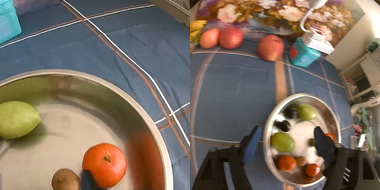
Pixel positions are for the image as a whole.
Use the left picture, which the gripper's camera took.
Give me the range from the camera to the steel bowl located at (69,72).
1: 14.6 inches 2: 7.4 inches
2

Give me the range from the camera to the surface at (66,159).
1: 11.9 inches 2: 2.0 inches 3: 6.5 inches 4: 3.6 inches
3

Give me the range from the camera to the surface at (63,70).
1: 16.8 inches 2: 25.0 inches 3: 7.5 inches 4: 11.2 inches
3

